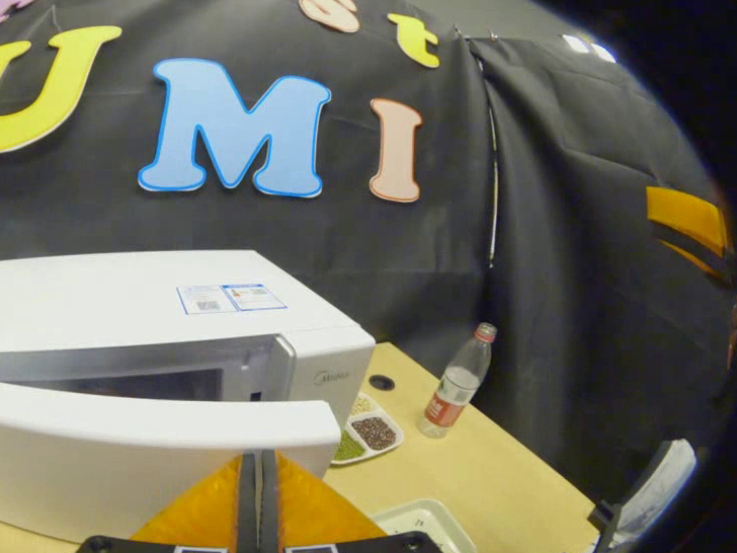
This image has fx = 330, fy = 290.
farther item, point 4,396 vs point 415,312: point 415,312
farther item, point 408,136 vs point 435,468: point 408,136
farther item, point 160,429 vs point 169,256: point 169,256
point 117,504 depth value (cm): 9
